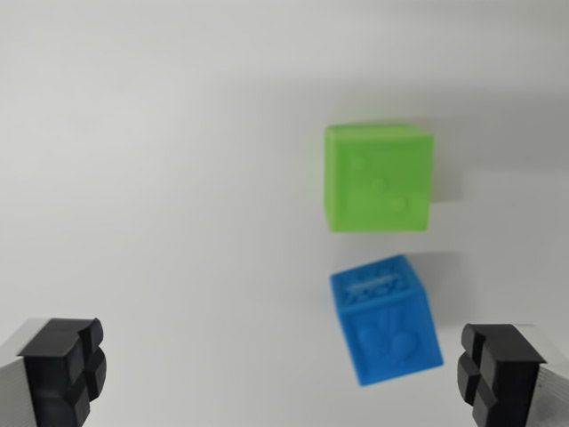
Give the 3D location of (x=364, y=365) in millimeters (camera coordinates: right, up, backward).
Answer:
(45, -92, -278)

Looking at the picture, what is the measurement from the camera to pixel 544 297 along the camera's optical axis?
1.048 ft

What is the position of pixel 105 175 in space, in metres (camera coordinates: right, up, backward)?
(-0.123, 0.026, -0.299)

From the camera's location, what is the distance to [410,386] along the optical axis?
34.0 centimetres

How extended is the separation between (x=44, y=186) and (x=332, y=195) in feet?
0.634

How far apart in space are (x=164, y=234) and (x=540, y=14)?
275 millimetres

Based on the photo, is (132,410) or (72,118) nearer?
(72,118)

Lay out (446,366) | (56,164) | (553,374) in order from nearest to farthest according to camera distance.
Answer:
(553,374) → (56,164) → (446,366)

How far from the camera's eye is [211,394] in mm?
342

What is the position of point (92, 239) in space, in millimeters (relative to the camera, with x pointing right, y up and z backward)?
(-136, -17, -311)

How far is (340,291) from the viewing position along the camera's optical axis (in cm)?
29.3

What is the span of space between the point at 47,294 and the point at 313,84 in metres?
0.236

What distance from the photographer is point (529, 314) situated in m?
0.323

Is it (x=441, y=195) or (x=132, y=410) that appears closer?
(x=441, y=195)

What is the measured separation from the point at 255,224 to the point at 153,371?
0.454ft

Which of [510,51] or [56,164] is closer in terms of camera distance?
[510,51]

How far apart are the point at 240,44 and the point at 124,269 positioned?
0.171 meters

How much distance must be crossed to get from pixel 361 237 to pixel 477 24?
14.9 centimetres

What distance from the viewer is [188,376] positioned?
33.8 centimetres

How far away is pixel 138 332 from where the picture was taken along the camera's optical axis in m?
0.329

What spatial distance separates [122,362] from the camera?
13.20 inches

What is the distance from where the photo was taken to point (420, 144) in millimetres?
239

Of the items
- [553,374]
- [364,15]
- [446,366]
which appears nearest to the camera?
[553,374]
